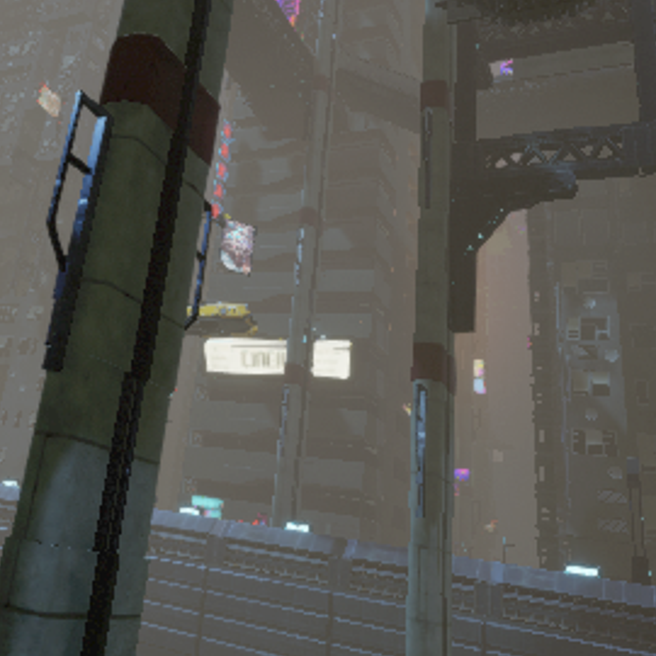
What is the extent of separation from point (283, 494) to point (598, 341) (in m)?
19.0

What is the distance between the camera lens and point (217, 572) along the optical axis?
124ft

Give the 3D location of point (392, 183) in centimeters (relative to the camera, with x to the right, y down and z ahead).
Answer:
(433, -1059, 5708)

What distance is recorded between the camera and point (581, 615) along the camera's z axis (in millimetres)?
33693

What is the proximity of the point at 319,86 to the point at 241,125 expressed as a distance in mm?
15110

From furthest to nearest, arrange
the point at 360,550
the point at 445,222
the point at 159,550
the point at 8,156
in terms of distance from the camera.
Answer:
1. the point at 8,156
2. the point at 159,550
3. the point at 360,550
4. the point at 445,222

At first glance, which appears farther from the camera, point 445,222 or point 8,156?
point 8,156

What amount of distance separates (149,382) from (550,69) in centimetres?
3231

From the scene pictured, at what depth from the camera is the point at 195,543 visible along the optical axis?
3928 cm

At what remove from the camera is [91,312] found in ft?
29.6

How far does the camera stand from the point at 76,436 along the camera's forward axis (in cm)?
872

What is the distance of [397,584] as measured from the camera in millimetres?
35684

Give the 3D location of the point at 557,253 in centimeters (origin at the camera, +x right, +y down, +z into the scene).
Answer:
(1262, -466, 4829)

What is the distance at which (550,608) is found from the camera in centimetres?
3407

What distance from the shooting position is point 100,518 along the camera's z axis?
9327 millimetres

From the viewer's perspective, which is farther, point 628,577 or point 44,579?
point 628,577

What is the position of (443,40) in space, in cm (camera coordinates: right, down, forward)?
(389, -997, 2691)

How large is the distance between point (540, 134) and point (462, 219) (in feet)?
12.0

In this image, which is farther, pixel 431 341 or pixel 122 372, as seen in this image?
pixel 431 341

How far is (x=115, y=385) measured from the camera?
30.8 ft

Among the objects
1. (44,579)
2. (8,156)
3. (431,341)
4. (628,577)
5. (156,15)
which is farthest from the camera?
(8,156)

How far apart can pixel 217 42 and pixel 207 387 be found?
44300mm

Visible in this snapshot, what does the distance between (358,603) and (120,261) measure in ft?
94.8
